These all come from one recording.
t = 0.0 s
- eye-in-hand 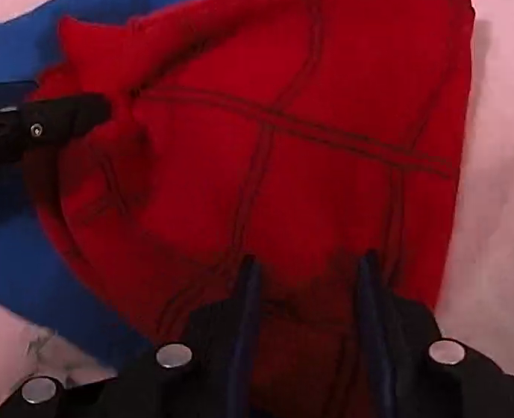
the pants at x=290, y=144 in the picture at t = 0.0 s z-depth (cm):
15
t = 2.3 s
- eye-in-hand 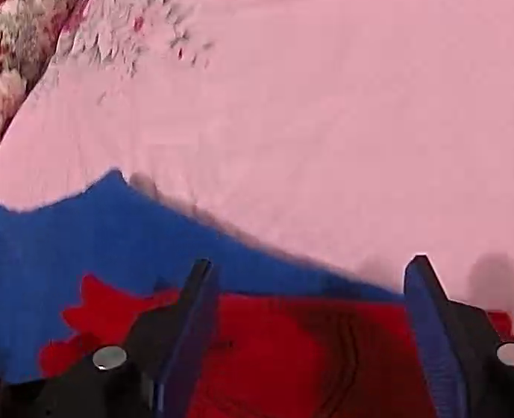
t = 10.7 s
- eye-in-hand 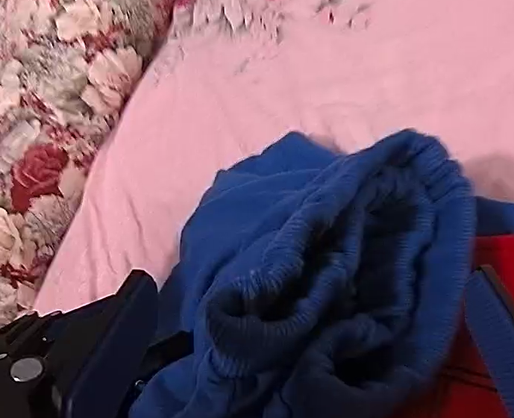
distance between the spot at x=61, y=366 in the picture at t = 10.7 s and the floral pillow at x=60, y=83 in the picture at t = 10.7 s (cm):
48
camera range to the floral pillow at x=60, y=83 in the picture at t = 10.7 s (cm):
48
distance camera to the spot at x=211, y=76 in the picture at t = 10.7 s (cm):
42
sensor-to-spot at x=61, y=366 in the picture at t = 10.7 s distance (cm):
8
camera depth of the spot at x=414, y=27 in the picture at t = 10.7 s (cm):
27
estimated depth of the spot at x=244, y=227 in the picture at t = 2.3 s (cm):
24
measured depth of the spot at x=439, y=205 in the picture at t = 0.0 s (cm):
13
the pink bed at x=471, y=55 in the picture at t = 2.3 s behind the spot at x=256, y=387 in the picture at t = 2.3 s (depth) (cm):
5
